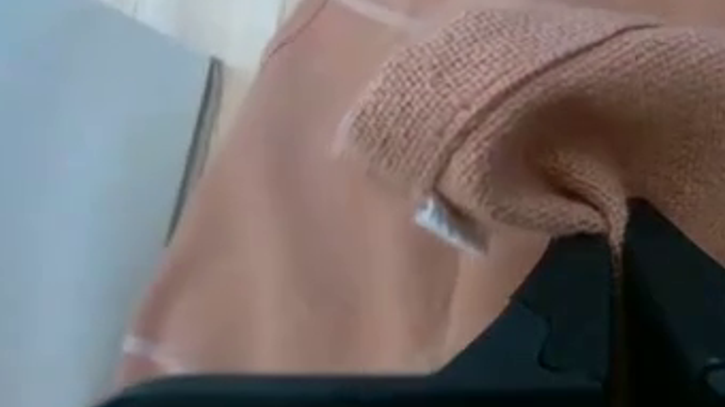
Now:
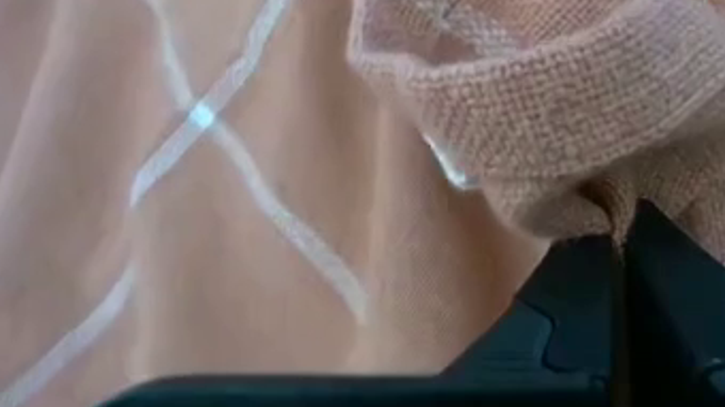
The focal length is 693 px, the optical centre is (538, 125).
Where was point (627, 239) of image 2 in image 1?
on the gripper
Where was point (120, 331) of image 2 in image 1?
out of view
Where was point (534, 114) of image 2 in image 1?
moved
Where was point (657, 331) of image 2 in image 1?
on the gripper
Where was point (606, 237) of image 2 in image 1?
on the gripper
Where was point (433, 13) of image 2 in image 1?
out of view
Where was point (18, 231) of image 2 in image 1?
out of view
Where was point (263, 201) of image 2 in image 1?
out of view
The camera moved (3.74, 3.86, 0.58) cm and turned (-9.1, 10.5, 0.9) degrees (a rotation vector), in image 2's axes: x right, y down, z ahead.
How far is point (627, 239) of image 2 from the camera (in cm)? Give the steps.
In image 1: it moves with the camera, so can't triangulate
Estimated depth ~ 9.3 cm
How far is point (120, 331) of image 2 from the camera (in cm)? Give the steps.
In image 1: out of view, so can't triangulate
Estimated depth ~ 21.6 cm
